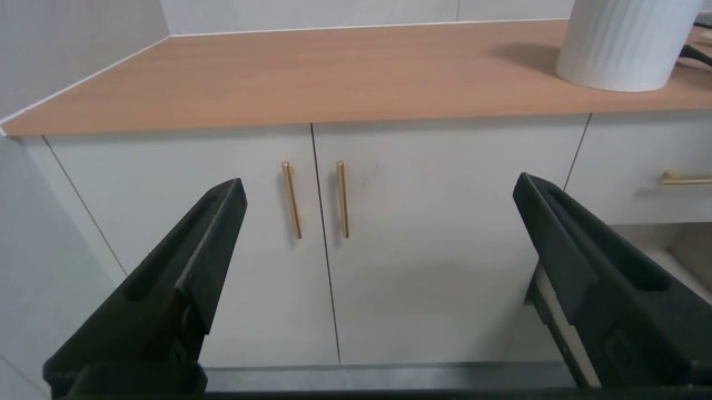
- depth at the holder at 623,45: 0.473 m
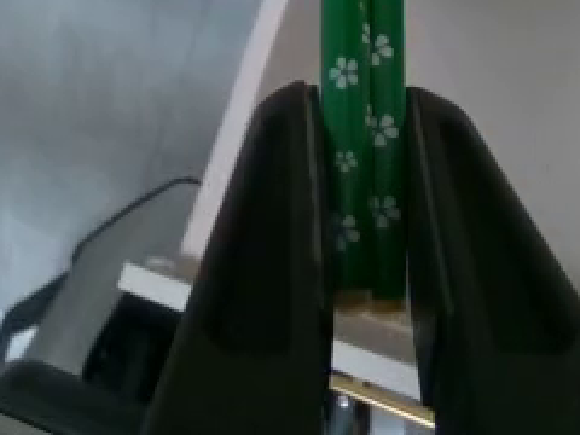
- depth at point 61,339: 0.896 m
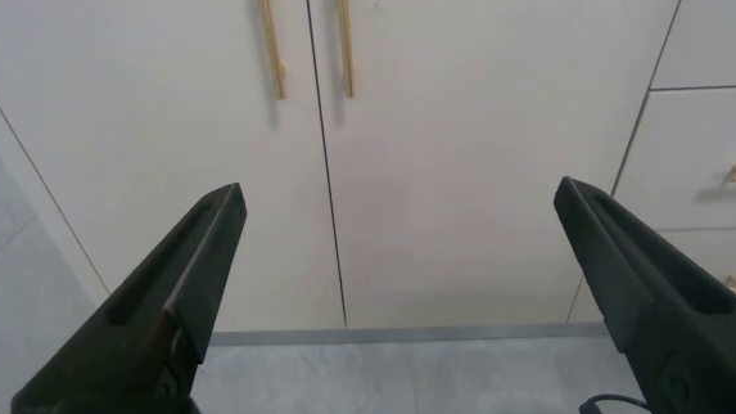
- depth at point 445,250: 0.647 m
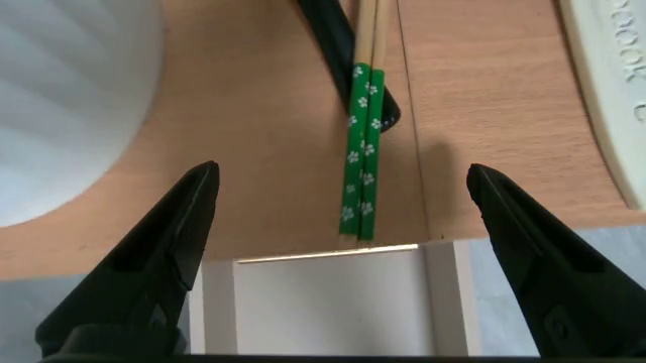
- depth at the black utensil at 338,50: 0.169 m
